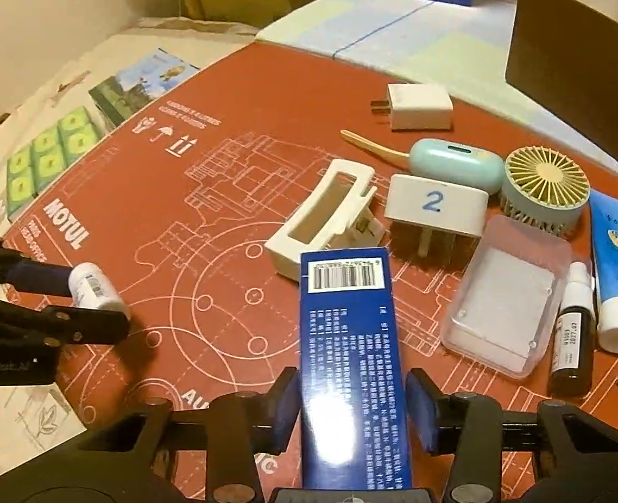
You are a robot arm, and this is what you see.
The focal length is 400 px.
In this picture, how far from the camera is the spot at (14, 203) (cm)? around 66.6 centimetres
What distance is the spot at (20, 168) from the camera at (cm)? around 73.8 centimetres
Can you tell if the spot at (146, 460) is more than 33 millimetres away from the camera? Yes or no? yes
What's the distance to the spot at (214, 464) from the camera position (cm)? around 6.6 centimetres
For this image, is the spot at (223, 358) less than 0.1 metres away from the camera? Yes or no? no
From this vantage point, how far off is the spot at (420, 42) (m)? around 0.414 metres
